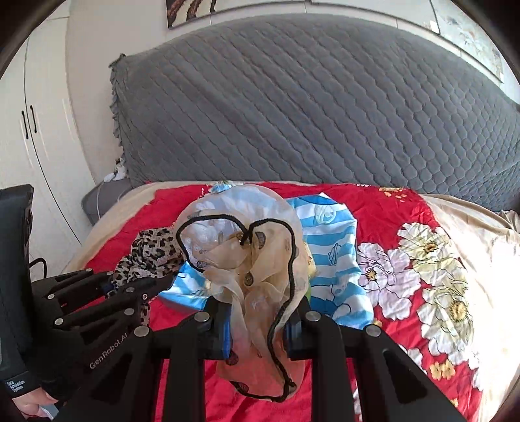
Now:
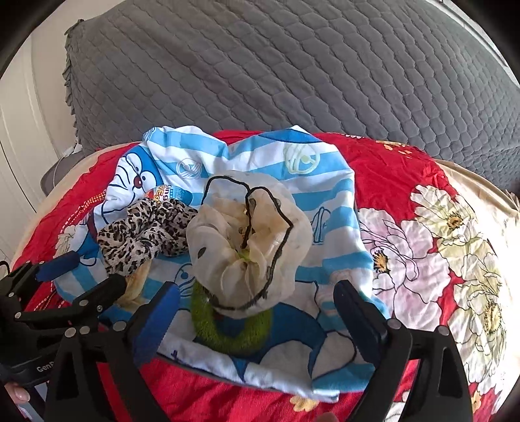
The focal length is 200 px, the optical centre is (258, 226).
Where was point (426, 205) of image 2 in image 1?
[408, 237]
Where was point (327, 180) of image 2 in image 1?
[339, 226]
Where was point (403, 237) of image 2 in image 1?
[388, 260]
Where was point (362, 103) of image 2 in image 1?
[370, 155]
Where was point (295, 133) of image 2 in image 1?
[321, 199]
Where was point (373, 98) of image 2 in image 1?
[378, 150]
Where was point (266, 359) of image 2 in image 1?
hidden
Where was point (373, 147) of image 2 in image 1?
[375, 196]
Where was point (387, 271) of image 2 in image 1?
[375, 280]
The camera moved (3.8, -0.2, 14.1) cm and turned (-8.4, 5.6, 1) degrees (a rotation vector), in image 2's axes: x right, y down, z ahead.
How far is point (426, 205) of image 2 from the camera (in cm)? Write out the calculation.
Same point in image 1: (408, 237)
Lens distortion: too large to triangulate
Depth by eye: about 20.1 cm
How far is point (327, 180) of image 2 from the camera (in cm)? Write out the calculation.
Same point in image 1: (339, 226)
Lens distortion: too large to triangulate
Depth by eye: about 20.0 cm
